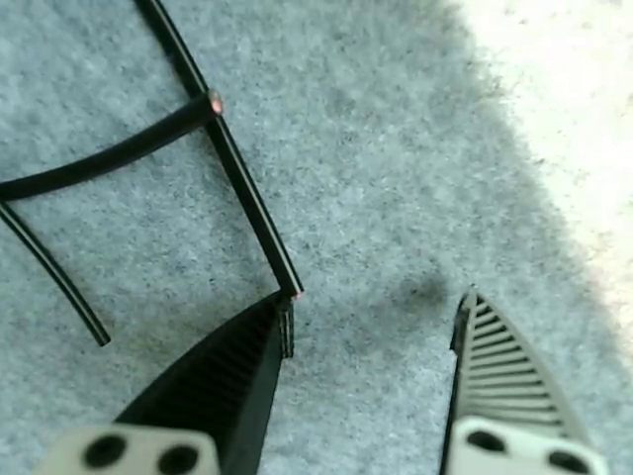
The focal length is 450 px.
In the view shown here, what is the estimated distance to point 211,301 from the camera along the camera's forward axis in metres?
0.137

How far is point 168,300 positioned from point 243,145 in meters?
0.056

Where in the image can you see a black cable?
(248, 197)

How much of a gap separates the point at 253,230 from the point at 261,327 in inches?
1.05

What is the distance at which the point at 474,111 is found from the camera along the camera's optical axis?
0.348ft

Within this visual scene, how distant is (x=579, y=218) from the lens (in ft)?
0.385

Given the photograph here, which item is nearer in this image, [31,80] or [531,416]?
[531,416]

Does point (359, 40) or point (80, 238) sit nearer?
point (359, 40)

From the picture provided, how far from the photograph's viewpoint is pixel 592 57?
0.326ft

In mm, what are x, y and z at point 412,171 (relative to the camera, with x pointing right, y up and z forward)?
(25, 17, 114)

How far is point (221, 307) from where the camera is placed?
13.8 cm

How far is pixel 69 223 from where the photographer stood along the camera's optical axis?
12.7 cm

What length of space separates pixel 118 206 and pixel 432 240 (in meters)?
0.087

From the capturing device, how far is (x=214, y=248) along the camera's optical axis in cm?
12.8

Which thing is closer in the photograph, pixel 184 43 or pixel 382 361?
pixel 184 43

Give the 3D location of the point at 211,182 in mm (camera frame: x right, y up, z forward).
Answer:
(-28, 14, 119)

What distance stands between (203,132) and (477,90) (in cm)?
6.7

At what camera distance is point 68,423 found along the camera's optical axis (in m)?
0.168
